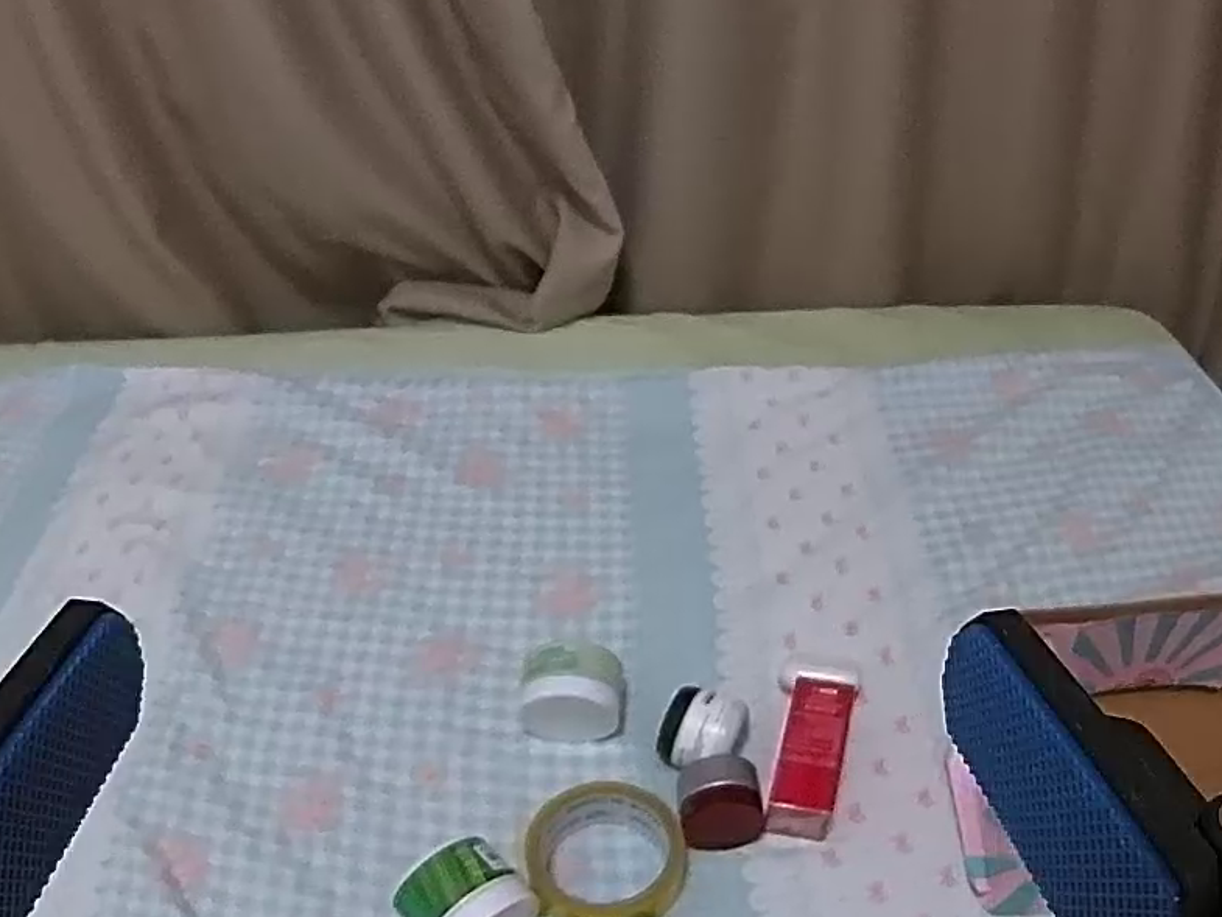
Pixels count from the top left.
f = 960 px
> Please estimate how far the blue checked sheet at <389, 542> lies from the dark red lid at <719, 802>. Roughly is fine.
~345mm.
> Please estimate how far the red box at <813, 755> lies from the green-labelled jar at <460, 903>. Roughly is fine.
~231mm.
> Please estimate how far the tape roll at <607, 841> lies from the small black-capped jar at <704, 724>. Roughly is fine.
~94mm.
> To pick up the pale jar at <572, 693>, how wide is it across? Roughly is fine.
~70mm.
> Who's closer to the camera, the blue checked sheet or the green-labelled jar at <460, 903>?
The green-labelled jar.
